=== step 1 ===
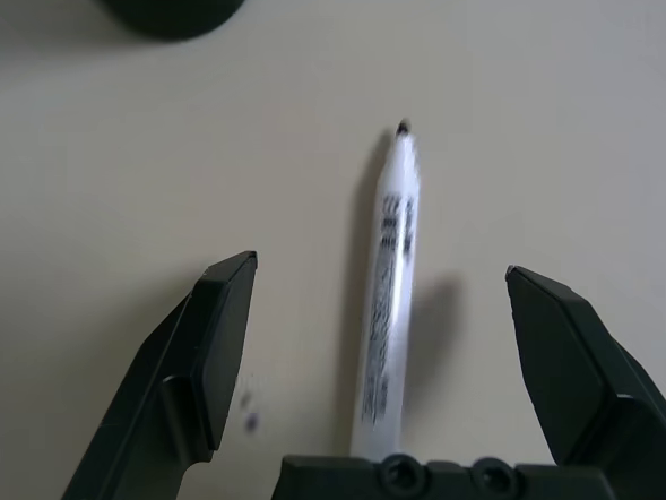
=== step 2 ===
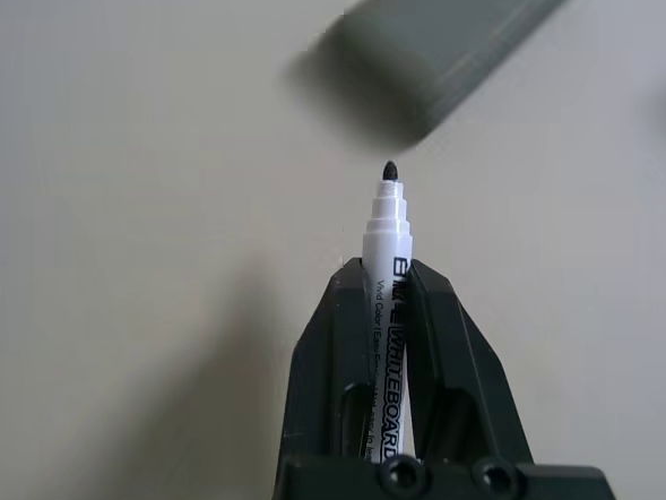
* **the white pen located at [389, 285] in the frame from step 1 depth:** 13.8 centimetres
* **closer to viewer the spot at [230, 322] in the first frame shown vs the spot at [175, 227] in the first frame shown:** The spot at [230, 322] in the first frame shown
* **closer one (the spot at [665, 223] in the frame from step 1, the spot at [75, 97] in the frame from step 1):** The spot at [665, 223] in the frame from step 1
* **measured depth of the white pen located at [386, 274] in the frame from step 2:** 11.4 centimetres
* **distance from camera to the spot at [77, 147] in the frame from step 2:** 16.9 centimetres
